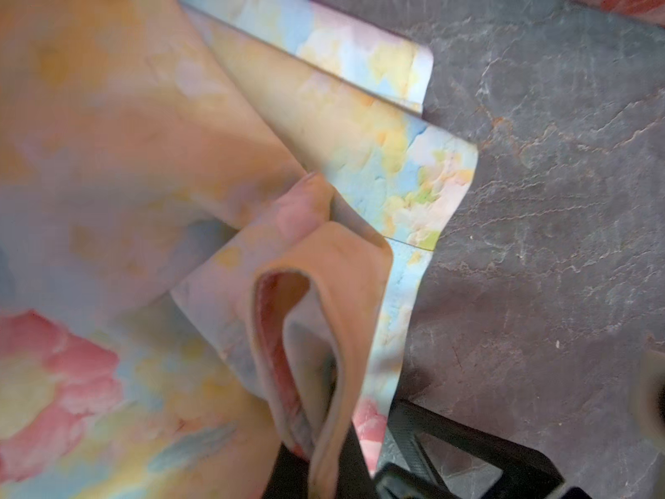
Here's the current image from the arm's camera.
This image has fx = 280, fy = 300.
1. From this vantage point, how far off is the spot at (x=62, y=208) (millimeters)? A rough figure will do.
87 mm
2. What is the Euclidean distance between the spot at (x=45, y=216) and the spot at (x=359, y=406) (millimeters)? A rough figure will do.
143 mm
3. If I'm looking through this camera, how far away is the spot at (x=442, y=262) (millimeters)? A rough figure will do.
169 mm
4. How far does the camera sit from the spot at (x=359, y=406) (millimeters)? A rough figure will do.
138 mm
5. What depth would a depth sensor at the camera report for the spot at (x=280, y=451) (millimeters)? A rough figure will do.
69 mm
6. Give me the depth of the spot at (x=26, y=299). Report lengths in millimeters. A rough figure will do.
84 mm
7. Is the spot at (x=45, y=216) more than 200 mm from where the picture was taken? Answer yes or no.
no
